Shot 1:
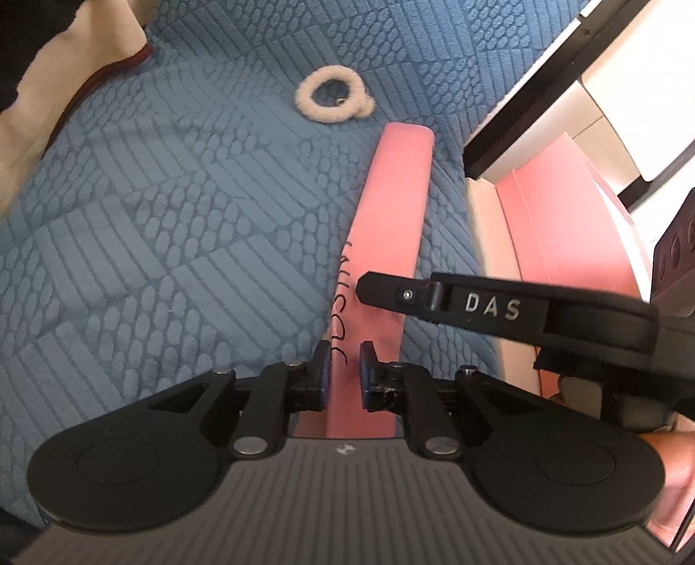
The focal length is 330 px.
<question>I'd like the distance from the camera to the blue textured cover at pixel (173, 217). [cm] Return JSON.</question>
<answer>{"value_cm": 18.3}</answer>
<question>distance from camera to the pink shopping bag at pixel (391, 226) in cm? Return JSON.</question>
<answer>{"value_cm": 20.2}</answer>
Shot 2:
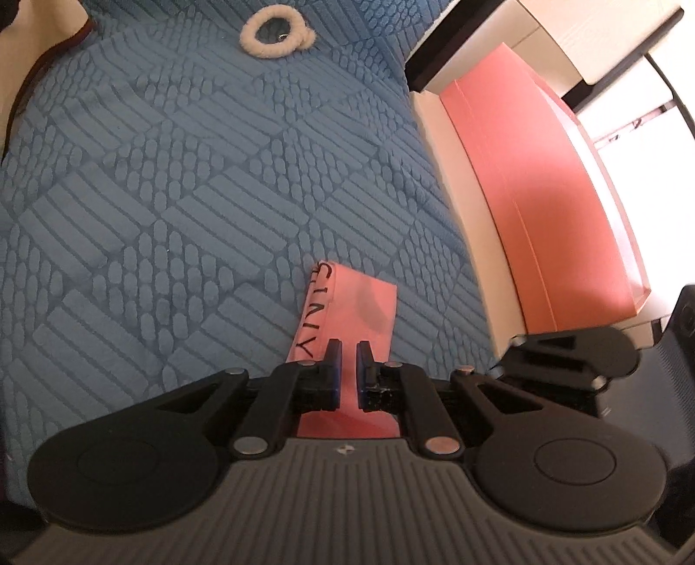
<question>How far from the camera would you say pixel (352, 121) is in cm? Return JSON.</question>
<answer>{"value_cm": 27.7}</answer>
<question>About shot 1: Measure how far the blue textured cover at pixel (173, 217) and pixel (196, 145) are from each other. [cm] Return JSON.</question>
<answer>{"value_cm": 6.4}</answer>
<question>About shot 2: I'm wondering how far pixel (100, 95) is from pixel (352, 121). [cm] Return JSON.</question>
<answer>{"value_cm": 22.0}</answer>
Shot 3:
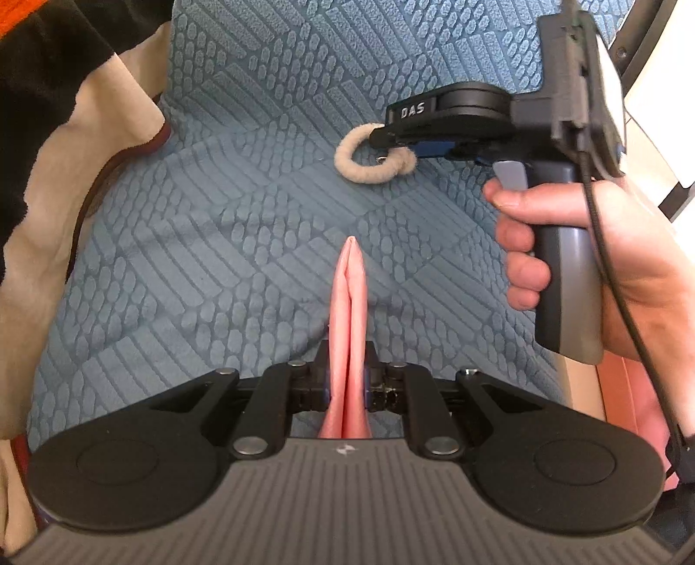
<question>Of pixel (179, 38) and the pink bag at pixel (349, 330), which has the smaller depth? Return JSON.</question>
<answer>{"value": "pink bag at pixel (349, 330)"}</answer>
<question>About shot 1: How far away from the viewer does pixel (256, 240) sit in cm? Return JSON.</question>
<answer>{"value_cm": 20.5}</answer>
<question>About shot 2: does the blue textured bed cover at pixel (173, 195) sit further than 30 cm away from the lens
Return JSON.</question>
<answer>{"value": false}</answer>
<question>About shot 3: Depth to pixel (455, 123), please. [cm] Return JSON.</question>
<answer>{"value_cm": 14.2}</answer>
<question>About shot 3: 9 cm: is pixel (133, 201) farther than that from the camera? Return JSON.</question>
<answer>{"value": true}</answer>
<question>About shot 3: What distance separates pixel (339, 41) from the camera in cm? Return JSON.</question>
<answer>{"value_cm": 19.9}</answer>
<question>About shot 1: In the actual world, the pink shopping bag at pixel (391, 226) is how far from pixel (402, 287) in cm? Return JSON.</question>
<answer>{"value_cm": 7.1}</answer>
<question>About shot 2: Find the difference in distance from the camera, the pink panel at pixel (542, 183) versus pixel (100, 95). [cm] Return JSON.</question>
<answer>{"value_cm": 11.1}</answer>
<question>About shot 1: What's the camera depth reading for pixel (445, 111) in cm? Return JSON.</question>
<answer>{"value_cm": 28.7}</answer>
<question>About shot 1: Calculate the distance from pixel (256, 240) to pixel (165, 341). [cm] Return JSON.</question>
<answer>{"value_cm": 8.7}</answer>
